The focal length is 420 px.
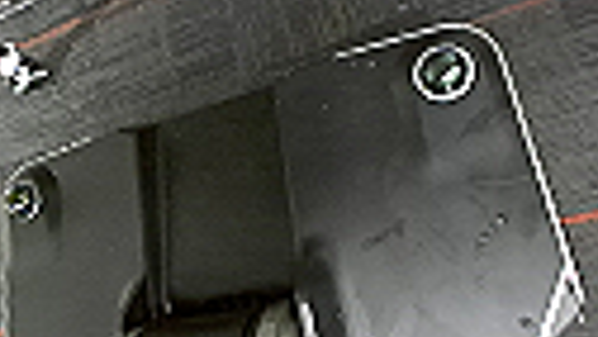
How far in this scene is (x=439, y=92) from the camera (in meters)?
0.386

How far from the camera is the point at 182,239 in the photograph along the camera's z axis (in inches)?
19.00

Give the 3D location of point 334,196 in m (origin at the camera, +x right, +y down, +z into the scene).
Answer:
(0.035, 0.028, 0.404)

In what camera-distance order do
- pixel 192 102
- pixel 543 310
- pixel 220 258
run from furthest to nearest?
pixel 192 102
pixel 220 258
pixel 543 310

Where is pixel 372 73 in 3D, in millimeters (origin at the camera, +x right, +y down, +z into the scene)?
(73, -93, 414)

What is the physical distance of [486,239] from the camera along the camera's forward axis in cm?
35.3

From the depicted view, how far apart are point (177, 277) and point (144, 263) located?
0.041 meters

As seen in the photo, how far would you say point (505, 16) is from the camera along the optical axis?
0.628 metres

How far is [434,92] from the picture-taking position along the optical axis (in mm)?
387

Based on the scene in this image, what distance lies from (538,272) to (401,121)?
0.174 meters

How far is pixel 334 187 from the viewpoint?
405 mm

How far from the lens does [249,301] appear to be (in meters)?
0.435

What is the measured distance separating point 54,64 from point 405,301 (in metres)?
0.857

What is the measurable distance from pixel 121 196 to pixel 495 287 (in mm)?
408

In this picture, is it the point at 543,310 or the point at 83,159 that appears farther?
the point at 83,159

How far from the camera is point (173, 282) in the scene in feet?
1.549

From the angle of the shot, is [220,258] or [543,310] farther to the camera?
[220,258]

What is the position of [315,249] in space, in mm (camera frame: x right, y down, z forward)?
(16, 78, 399)

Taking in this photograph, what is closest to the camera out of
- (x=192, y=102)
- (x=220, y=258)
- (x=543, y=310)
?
(x=543, y=310)

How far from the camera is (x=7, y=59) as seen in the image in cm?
78.4

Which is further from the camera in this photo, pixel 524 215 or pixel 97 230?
pixel 97 230

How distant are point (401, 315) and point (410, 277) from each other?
0.034m

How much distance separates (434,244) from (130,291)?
33.3cm
